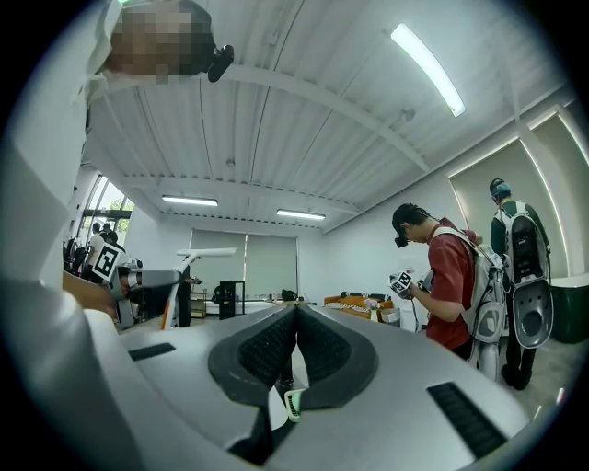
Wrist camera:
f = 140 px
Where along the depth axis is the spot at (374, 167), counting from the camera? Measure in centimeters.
approx. 217.6cm

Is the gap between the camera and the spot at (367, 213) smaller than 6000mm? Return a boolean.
true

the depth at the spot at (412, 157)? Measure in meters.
approx. 1.607m

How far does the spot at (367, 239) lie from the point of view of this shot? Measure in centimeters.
approx. 338.1cm

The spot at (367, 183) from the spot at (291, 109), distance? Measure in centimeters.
approx. 208.0cm

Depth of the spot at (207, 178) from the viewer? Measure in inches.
approx. 91.9in

